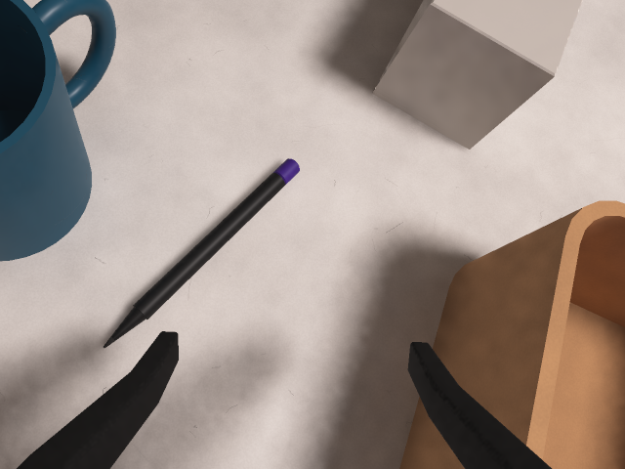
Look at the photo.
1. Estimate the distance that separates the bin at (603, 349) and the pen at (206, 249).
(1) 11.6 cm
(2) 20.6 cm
(2) 20.6 cm
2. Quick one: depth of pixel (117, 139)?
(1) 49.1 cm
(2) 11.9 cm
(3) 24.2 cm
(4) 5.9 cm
(3) 24.2 cm
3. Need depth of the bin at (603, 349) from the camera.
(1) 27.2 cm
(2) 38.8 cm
(1) 27.2 cm
